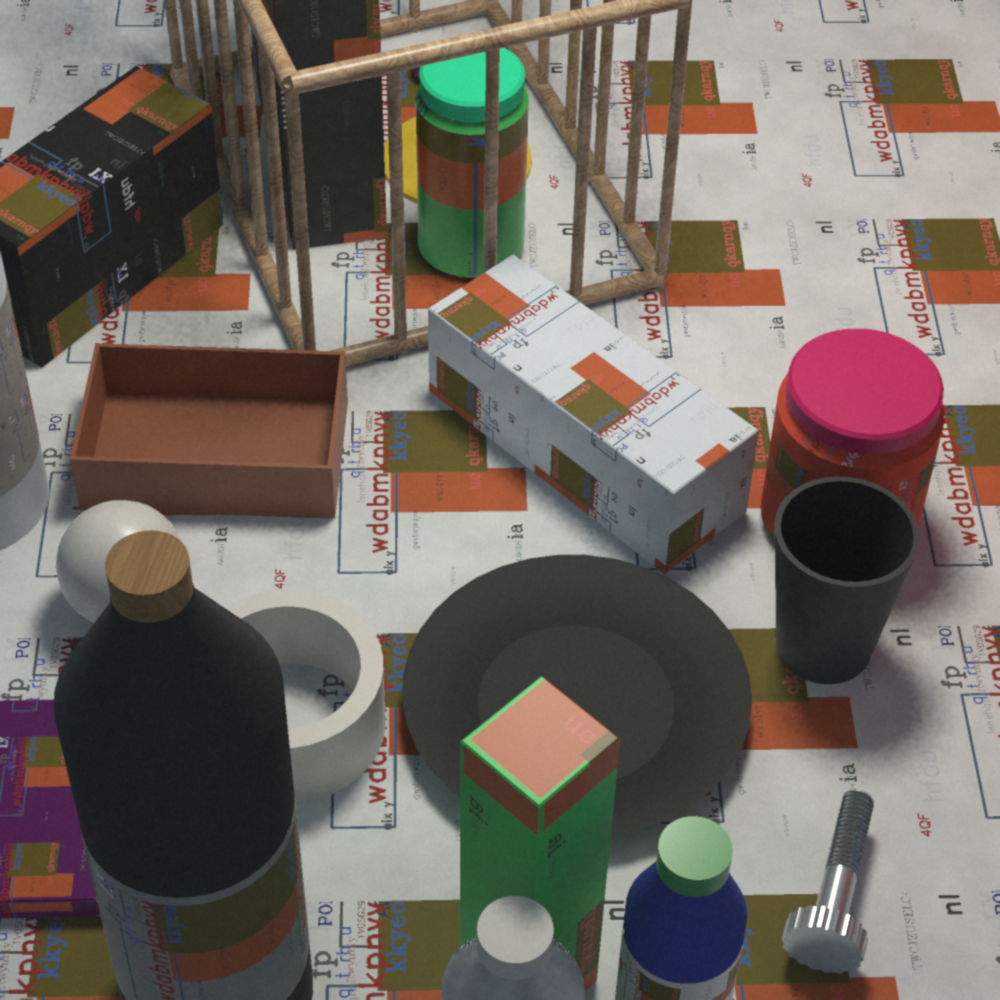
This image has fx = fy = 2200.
<question>What is the Euclidean distance between the plate at [599, 659] and the box at [539, 816]?</question>
<answer>288 millimetres</answer>
<question>What is the Euclidean distance between the tray at [212, 430] and the point at [685, 950]?</question>
<answer>477 millimetres</answer>
<question>What is the Euclidean distance between the point at [482, 238] and the point at [461, 222]?</question>
<answer>18 millimetres</answer>
